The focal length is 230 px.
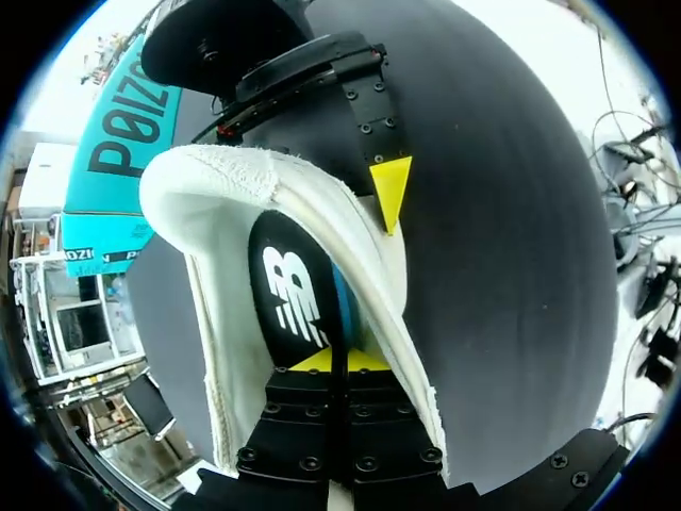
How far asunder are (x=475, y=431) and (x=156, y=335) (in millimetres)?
439

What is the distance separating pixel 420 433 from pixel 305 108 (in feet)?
0.687

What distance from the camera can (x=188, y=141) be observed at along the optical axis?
209mm

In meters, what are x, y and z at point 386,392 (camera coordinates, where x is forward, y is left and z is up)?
(0.073, -0.017, -0.049)

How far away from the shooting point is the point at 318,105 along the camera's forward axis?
14.6 cm

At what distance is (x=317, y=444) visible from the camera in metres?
0.051

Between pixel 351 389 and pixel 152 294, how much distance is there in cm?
34.8

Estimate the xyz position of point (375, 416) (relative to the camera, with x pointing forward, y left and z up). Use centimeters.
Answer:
(6.3, -1.1, -5.3)

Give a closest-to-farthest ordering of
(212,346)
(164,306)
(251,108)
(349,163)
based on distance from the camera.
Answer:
(212,346) < (251,108) < (349,163) < (164,306)

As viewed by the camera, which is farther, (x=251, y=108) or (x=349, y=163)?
(x=349, y=163)

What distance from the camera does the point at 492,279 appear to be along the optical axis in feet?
0.374

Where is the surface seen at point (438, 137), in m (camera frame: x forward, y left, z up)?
(0.120, -0.063, 0.080)

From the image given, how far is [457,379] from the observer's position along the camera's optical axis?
0.123 meters

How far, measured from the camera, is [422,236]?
0.128 m

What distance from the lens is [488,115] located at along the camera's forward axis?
10.6 centimetres

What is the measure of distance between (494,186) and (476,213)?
2.3 centimetres

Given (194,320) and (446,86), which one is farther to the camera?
(194,320)

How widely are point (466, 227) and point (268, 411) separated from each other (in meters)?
0.136

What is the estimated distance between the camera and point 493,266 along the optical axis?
0.113m

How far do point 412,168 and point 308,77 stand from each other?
8.3cm

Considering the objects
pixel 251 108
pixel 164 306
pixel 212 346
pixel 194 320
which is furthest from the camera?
pixel 164 306

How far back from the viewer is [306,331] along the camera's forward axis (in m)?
0.108

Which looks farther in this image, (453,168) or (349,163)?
(349,163)
